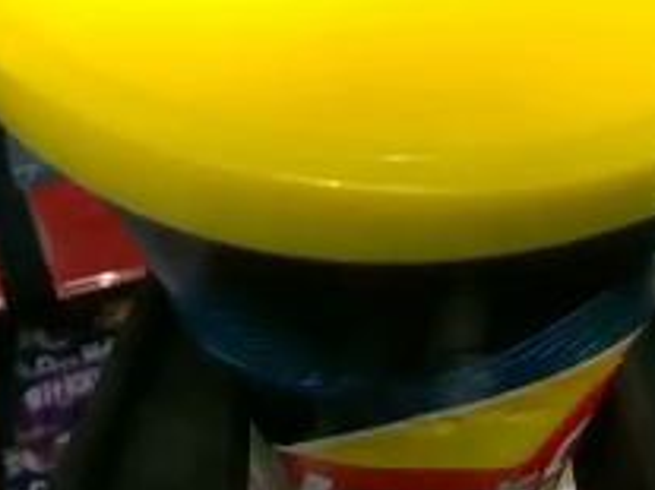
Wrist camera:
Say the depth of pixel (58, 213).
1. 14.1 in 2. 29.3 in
1

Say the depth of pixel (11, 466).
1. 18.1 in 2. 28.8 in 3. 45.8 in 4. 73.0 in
2

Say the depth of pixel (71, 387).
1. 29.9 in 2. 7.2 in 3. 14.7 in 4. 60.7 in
1

